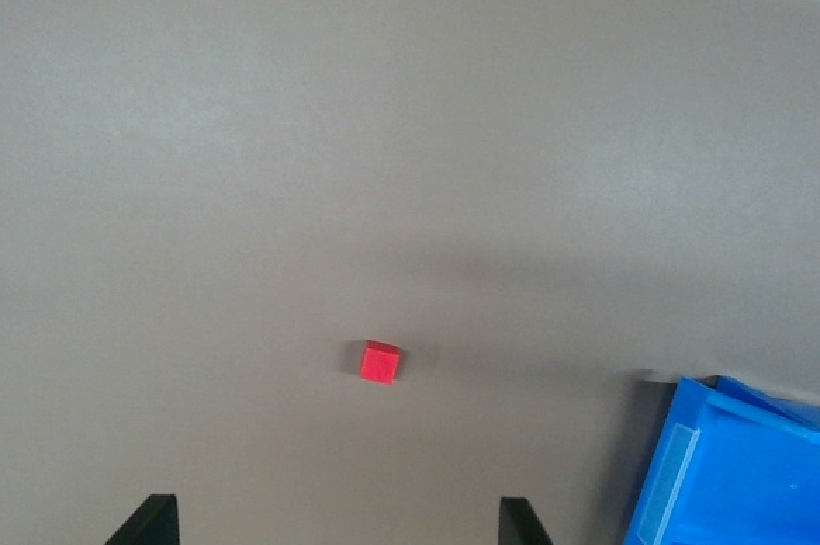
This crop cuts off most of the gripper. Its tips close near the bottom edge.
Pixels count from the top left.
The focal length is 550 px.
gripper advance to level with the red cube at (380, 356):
41.8 cm
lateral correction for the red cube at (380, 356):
right
